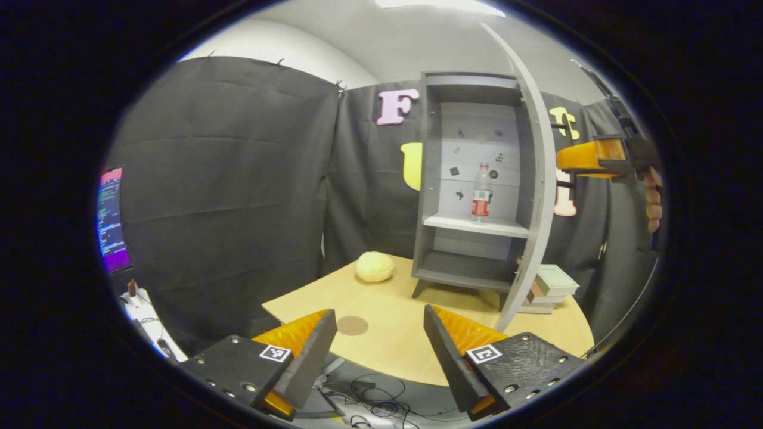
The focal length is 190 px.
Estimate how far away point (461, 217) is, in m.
0.71
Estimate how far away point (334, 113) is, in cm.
117.1
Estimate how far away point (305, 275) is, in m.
1.14
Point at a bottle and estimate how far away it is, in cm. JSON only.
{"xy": [483, 182], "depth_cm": 55.8}
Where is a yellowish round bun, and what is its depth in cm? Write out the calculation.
Position in the image: (374, 266)
Edge pixels: (356, 263), (392, 270)
Span in the image = sqrt((392 - 356)**2 + (270 - 263)**2) = 37 px
Physical span ~ 15.9 cm
Depth = focal length * physical span / span in the image = 190 * 15.9 / 37 = 81.6 cm
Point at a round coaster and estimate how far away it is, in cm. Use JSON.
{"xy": [350, 325], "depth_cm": 50.5}
